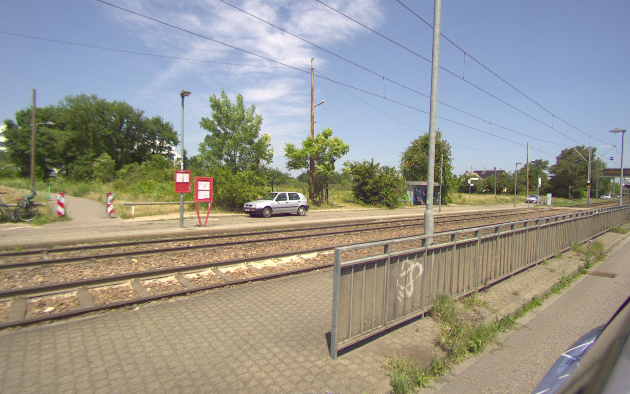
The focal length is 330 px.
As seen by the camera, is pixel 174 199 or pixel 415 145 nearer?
pixel 174 199

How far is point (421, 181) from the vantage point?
3281cm

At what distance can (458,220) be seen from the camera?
1759 centimetres

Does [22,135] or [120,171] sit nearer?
[120,171]

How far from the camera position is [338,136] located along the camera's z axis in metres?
27.4

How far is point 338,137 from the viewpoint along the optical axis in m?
27.5

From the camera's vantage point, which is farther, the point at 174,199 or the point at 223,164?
the point at 174,199

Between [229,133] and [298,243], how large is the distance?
1378 cm

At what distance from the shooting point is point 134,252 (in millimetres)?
7395

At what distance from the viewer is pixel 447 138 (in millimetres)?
37248

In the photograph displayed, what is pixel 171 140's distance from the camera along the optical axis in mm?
62421

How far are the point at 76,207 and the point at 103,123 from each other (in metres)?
39.2

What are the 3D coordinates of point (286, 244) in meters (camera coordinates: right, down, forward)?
(-0.69, 1.40, 9.19)

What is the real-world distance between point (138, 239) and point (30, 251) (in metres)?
2.31

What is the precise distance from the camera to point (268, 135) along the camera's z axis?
75.5 feet

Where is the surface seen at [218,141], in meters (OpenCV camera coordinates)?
(-5.54, -2.96, 19.46)

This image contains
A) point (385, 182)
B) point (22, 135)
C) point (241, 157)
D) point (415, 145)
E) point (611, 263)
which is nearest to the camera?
point (611, 263)

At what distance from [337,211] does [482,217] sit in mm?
9203

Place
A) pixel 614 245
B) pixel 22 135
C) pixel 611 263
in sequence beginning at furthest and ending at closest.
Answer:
pixel 22 135
pixel 614 245
pixel 611 263

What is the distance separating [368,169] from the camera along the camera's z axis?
29390 mm

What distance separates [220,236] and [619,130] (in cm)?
1960

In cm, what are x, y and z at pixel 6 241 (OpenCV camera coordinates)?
(-752, 115, 806)

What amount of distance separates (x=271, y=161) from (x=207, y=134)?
443 centimetres
